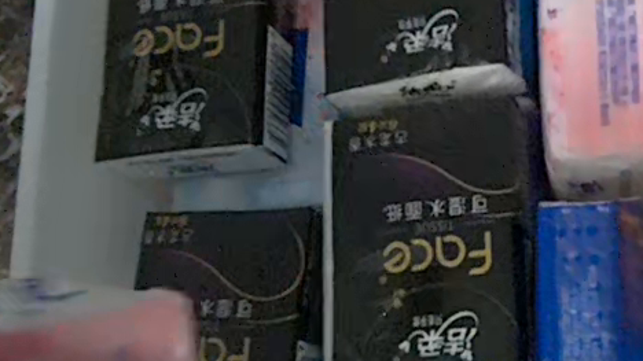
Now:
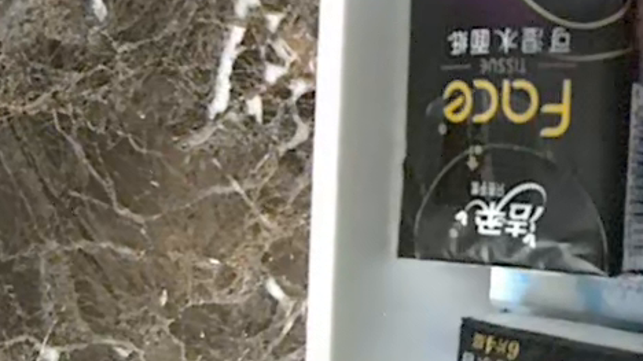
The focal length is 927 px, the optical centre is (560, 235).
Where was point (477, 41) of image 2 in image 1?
[158, 2]
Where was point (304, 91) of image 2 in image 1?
[17, 111]
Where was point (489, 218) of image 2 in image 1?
[166, 116]
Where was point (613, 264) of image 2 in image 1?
[255, 138]
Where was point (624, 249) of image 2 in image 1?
[264, 133]
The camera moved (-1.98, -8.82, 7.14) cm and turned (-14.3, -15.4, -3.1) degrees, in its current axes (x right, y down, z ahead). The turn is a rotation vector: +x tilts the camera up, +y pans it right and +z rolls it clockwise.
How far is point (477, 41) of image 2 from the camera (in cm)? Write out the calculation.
In image 1: (158, 2)
Lens distortion: small, but non-square pixels can throw off triangulation
Estimated depth: about 16.6 cm
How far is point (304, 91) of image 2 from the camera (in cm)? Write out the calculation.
In image 1: (17, 111)
Lens distortion: small, but non-square pixels can throw off triangulation
Estimated depth: about 25.4 cm
